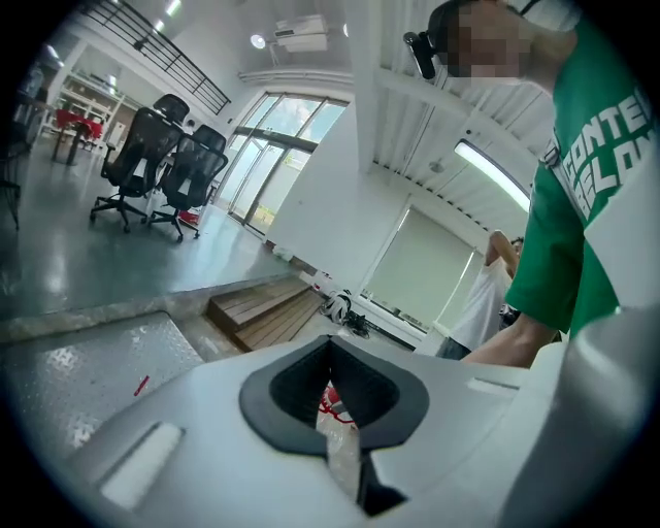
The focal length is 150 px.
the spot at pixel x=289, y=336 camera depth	1.4 metres
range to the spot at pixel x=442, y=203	2.5 metres
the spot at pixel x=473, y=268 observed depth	2.6 metres
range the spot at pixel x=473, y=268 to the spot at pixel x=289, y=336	3.7 metres
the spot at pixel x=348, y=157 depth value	2.9 metres
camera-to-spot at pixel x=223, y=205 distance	3.9 metres
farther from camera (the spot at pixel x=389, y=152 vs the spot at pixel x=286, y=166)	the spot at pixel x=286, y=166
